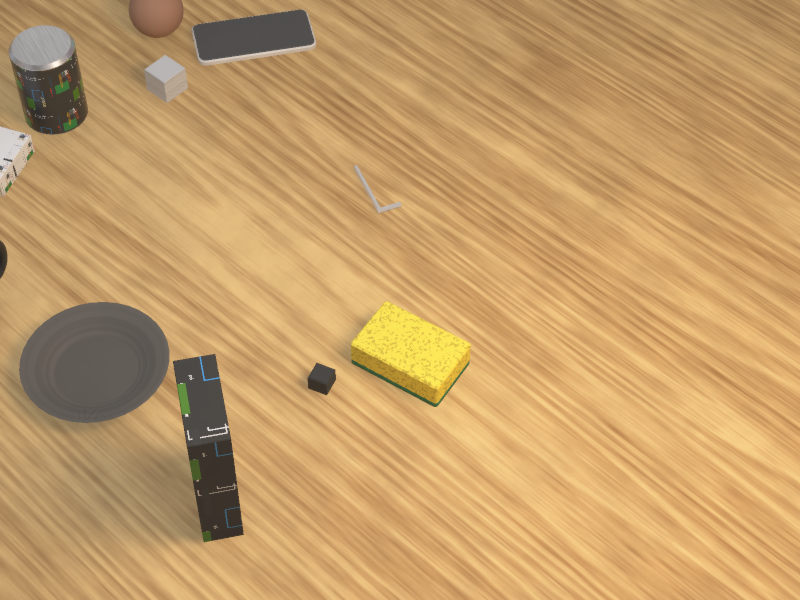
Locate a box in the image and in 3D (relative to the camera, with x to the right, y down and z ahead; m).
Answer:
(209, 447), at (-0.166, 0.128, 1.314)

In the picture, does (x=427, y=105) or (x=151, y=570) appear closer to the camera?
(x=151, y=570)

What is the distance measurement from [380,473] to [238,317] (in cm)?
24.5

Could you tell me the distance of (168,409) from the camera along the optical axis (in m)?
1.532

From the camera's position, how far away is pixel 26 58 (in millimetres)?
1687

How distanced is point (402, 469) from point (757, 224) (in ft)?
1.692

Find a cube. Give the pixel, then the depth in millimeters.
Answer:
[321,379], 1532 millimeters

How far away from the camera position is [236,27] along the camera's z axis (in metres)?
1.874

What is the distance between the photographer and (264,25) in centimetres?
187.8

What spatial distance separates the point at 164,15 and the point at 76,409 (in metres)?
0.551

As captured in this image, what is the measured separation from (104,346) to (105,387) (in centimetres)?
5.2

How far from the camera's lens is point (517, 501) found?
57.96 inches

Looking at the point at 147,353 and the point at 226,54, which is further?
the point at 226,54

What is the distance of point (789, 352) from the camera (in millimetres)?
1589

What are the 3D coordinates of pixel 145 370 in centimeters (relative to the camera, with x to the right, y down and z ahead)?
(-26.1, 7.2, 155.1)

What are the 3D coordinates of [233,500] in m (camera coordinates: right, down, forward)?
(-0.153, 0.185, 1.391)

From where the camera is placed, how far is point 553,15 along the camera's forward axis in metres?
1.910

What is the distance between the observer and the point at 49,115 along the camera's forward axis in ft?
5.697

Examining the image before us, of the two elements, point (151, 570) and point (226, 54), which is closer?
point (151, 570)
